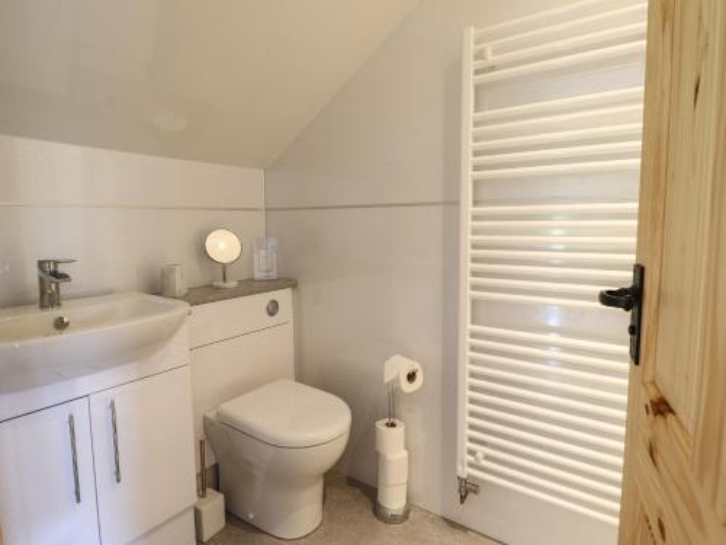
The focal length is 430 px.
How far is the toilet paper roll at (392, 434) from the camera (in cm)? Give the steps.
Endpoints: (387, 418), (387, 455)
Real size ~ 14.0 cm
Apparent size = 455 - 418 = 37 px
Depth = focal length * real size / apparent size = 430 * 14.0 / 37 = 162.7 cm
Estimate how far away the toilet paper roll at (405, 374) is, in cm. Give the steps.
Endpoints: (383, 374), (423, 374)
Real size ~ 14.9 cm
Apparent size = 423 - 383 = 40 px
Depth = focal length * real size / apparent size = 430 * 14.9 / 40 = 160.2 cm
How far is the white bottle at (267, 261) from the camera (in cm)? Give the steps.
Endpoints: (265, 237), (265, 279)
Real size ~ 19.9 cm
Apparent size = 279 - 237 = 42 px
Depth = focal length * real size / apparent size = 430 * 19.9 / 42 = 203.7 cm
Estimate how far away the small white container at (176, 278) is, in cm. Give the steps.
Endpoints: (174, 264), (174, 297)
Real size ~ 12.5 cm
Apparent size = 297 - 264 = 33 px
Depth = focal length * real size / apparent size = 430 * 12.5 / 33 = 162.9 cm
